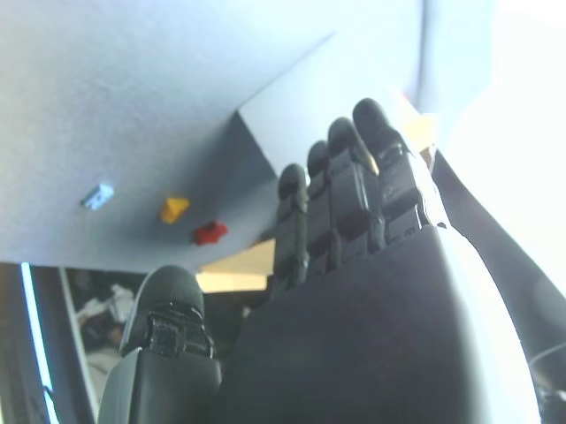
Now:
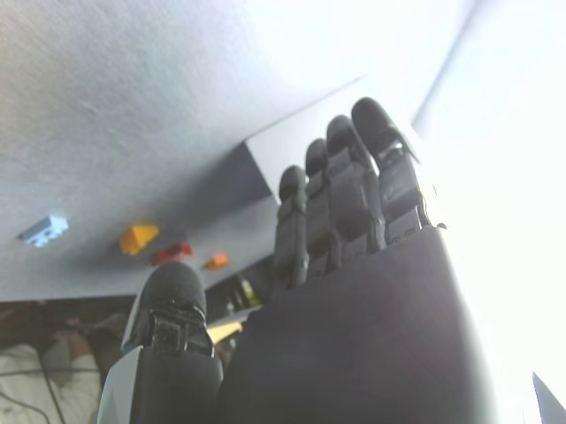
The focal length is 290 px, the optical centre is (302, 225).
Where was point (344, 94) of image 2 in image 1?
[318, 53]
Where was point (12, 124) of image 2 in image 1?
[56, 102]
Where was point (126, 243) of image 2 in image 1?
[163, 214]
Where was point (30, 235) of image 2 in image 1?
[86, 200]
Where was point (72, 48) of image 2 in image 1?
[81, 38]
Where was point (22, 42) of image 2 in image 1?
[50, 38]
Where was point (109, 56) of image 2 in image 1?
[107, 41]
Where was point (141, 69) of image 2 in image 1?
[132, 49]
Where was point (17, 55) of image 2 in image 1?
[48, 47]
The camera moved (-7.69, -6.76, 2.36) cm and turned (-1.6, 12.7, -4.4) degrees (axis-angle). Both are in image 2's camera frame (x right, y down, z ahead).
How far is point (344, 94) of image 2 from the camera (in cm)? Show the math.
In image 1: (318, 53)
Lens distortion: small
With the camera's turn undone = (318, 53) rotated by (1.6, -12.7, 4.4) degrees = (267, 40)
Disparity in x = 267 − 344 = -77 px
Pixels from centre = 267 − 302 = -35 px
Depth = (focal length × move right − pixels from centre × move ahead) / disparity = (290 × (-7.69) − (-35) × 2.36) / (-77) = (-2230.1 − (-82.6)) / (-77) = -2147.5 / (-77) = 27.9 cm
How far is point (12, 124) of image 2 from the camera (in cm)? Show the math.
In image 1: (56, 102)
Lens distortion: too large to triangulate
Depth by eye ≈ 15.8 cm
